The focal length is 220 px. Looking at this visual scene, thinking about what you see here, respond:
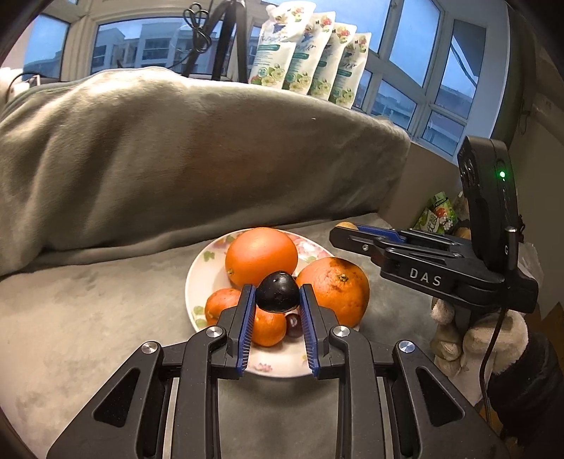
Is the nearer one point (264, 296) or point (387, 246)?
point (264, 296)

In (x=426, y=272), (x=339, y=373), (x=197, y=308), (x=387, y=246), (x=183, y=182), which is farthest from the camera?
(x=183, y=182)

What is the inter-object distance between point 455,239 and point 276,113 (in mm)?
224

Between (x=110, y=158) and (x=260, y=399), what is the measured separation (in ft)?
0.861

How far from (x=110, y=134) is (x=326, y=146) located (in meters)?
0.268

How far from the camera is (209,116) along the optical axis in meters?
0.181

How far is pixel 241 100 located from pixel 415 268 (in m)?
0.213

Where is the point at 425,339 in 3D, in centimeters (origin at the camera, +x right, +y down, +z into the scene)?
(19.5, 13.7, 21.2)

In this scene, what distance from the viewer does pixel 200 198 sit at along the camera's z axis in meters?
0.241

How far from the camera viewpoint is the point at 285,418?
13.4cm

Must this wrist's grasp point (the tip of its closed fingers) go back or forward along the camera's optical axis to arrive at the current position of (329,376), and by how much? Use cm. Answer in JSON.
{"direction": "back", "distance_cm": 6.4}

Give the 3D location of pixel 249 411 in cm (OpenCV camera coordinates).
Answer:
(-2.3, 14.6, 13.5)

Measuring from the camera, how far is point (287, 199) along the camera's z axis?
0.316 meters

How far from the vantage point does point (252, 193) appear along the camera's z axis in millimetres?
279

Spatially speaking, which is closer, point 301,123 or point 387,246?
point 387,246

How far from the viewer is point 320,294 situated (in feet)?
0.570

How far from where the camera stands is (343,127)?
272mm

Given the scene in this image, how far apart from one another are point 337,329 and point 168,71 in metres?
0.271

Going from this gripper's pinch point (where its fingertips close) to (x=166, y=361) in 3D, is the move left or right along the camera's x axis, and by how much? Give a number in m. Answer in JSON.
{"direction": "left", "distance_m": 0.042}

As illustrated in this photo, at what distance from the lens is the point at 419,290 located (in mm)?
105

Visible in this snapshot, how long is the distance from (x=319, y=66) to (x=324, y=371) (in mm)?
521

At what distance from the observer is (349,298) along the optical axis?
17.0 cm

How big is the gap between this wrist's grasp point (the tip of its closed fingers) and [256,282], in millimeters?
74

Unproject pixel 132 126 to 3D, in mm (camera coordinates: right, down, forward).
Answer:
(-137, -102, 152)

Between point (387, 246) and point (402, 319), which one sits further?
point (402, 319)

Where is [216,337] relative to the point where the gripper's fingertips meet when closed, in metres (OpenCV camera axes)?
(-0.023, 0.005, -0.056)

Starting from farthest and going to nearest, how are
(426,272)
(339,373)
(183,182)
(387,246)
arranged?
(183,182), (387,246), (426,272), (339,373)
